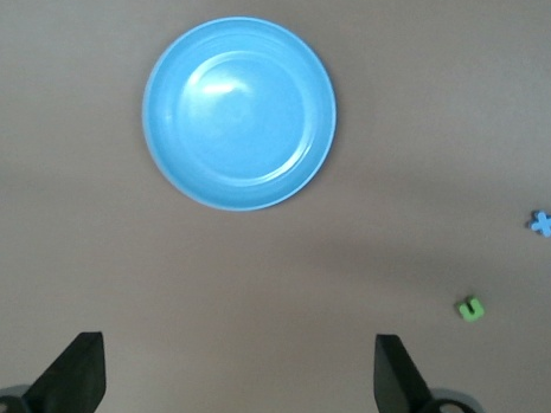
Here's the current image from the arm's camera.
**Report the depth value at point x=549, y=28. Roughly is fine. Don't use digits.**
nineteen inches

**Distance of point x=375, y=99 from the lens? Roughly is fine. Don't use digits.**
nineteen inches

**depth of point x=108, y=181
Roughly is fine. Don't use digits.**
twenty inches

**What is the Euclidean distance between point x=115, y=299 and point x=475, y=360? Roughly is fine. Don't use digits.**
seventeen inches

**Estimate depth: point x=475, y=360. Roughly is fine. Don't use digits.**
twenty-two inches

**Estimate the camera's range to point x=237, y=127. Roughly is fine. Don't use digits.**
nineteen inches

**Tell me how far into the scene point x=115, y=299 sits, measured from the camera. Roughly is fine. Don't use digits.**
twenty-one inches

